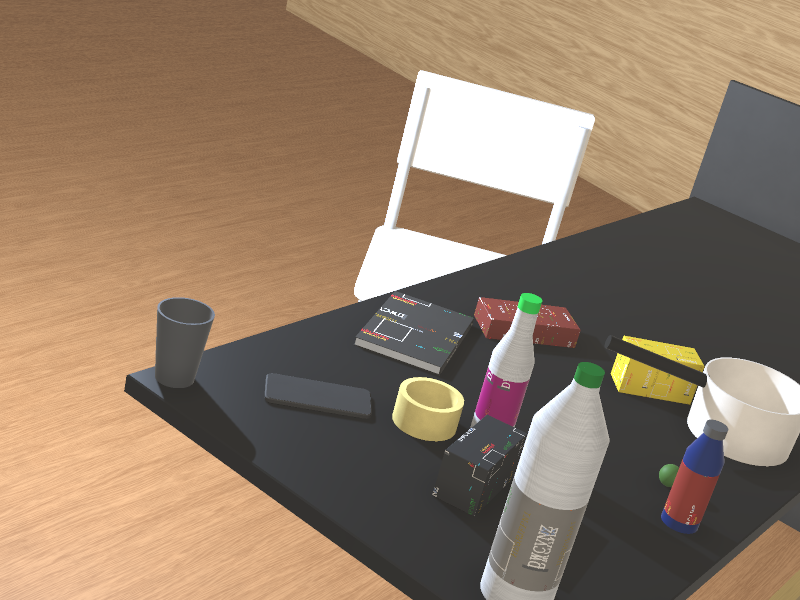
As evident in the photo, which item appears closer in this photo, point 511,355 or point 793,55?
point 511,355

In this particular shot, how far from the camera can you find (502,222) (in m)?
4.582

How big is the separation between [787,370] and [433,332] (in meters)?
0.689

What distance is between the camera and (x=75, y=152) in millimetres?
4243

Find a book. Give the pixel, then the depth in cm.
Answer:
[415,332], 201.8 cm

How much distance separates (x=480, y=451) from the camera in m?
1.618

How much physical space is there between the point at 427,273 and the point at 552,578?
1454 mm

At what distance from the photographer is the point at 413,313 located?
6.823 ft

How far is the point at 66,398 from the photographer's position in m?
2.879

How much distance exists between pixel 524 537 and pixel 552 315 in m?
0.790

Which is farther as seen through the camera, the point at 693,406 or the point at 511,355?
the point at 693,406

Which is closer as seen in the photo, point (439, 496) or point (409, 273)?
point (439, 496)

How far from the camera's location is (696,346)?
7.425ft

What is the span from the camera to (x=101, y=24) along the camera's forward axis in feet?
18.727

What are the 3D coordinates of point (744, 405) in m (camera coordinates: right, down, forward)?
(0.517, 0.158, 1.873)

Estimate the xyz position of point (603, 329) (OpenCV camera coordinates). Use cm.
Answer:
(36.4, 5.3, 223.6)

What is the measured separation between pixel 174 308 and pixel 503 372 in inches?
18.28

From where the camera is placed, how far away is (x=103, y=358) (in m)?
3.076
